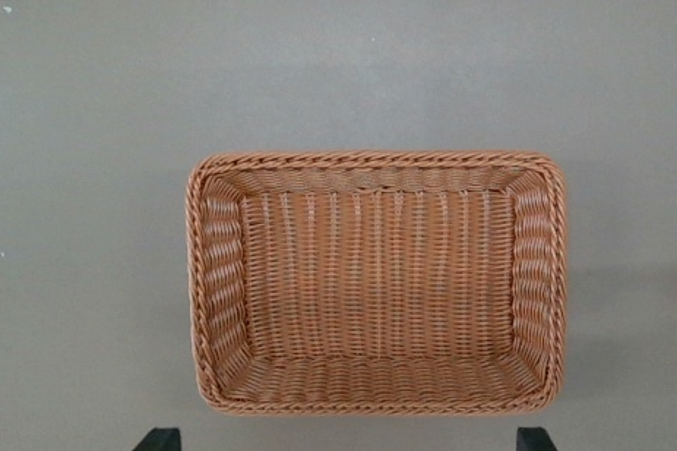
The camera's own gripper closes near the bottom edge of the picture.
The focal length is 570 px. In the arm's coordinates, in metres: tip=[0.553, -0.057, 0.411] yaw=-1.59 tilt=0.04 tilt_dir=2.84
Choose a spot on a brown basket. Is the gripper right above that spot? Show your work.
Brown basket: pixel (367, 281)
Where the gripper would land: (380, 236)
Error right in the image ≈ -0.015 m
Error up in the image ≈ -0.046 m
Image right, in the arm's axes = (cos(yaw), sin(yaw)) = (cos(-1.59), sin(-1.59)) = (-0.019, -1.000)
Image up, in the arm's axes = (-sin(yaw), cos(yaw)) = (1.000, -0.019)
Move = error right × image right + error up × image up = -0.015 × (-0.019, -1.000) + (-0.046) × (1.000, -0.019) = (-0.046, 0.016) m
Goal = tip + move = (0.553, -0.057) + (-0.046, 0.016) = (0.507, -0.041) m
Distance to move = √((-0.046)² + 0.016²) = 0.049 m
Lined up (within 0.02 m)? 0.049 ≥ 0.02, so no
